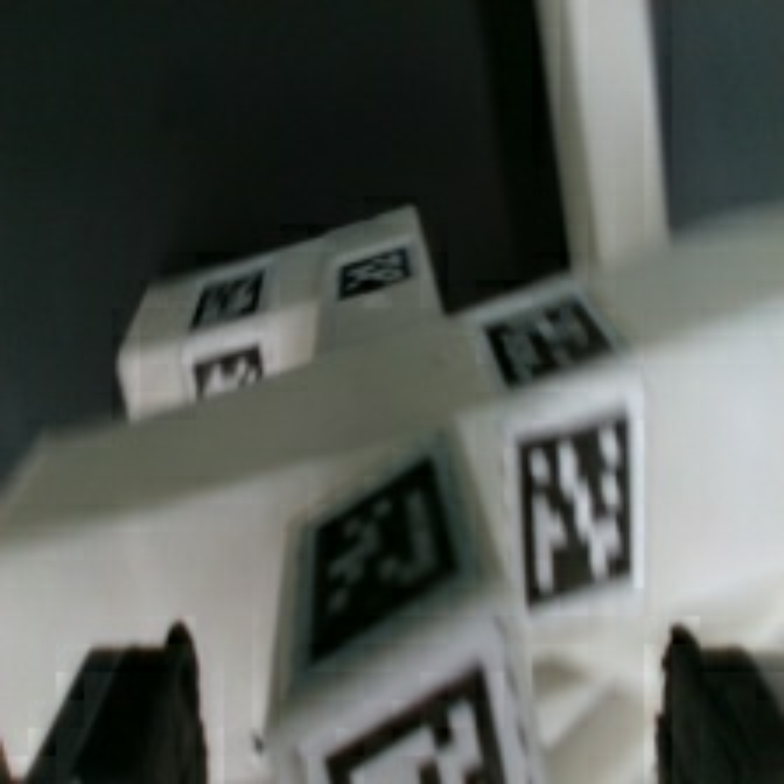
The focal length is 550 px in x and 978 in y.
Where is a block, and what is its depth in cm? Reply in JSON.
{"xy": [379, 281], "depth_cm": 14.9}
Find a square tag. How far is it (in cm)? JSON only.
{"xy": [526, 348], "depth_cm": 10.7}
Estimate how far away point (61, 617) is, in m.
0.103
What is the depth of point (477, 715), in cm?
6.4
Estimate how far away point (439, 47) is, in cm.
17.8
